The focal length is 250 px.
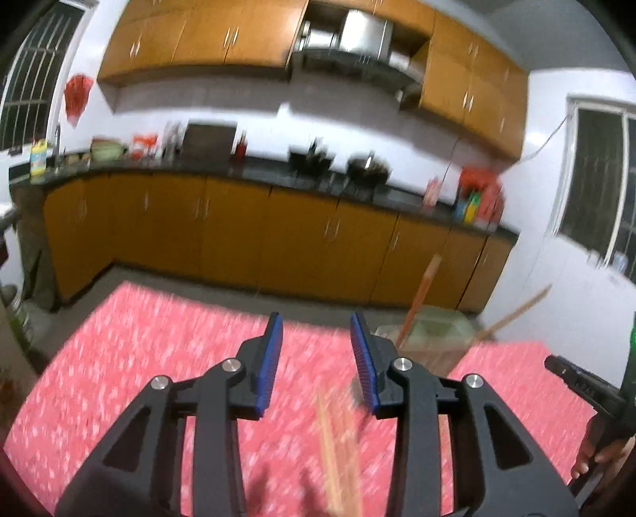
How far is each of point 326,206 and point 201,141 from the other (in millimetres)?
1120

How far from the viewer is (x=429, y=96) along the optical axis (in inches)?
49.42

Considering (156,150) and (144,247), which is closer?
(144,247)

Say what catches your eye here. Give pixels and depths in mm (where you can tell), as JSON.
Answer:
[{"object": "reddish handle", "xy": [421, 295]}, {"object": "paler handle", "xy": [517, 310]}, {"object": "red flowered tablecloth", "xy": [139, 358], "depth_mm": 272}, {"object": "metal utensil holder", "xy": [437, 339]}]

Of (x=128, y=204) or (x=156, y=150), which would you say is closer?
(x=128, y=204)

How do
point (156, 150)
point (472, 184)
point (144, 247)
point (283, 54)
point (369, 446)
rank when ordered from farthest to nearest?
point (472, 184)
point (156, 150)
point (144, 247)
point (283, 54)
point (369, 446)

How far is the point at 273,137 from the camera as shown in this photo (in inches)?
64.69

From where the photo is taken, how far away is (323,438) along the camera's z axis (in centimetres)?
25.0

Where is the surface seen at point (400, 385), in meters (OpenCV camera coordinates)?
(0.028, 0.042, 0.071)

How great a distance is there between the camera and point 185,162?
4.395 ft

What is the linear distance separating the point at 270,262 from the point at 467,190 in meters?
1.745

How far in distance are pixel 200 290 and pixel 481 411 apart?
5.298ft

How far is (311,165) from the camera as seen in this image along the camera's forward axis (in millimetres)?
1411

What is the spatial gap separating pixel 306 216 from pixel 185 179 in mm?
733

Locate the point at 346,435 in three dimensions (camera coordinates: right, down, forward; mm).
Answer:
(39, 229, 257)

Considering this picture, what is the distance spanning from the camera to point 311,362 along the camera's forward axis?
0.372 metres

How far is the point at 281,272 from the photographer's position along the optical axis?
148.2 cm

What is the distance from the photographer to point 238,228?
4.388ft
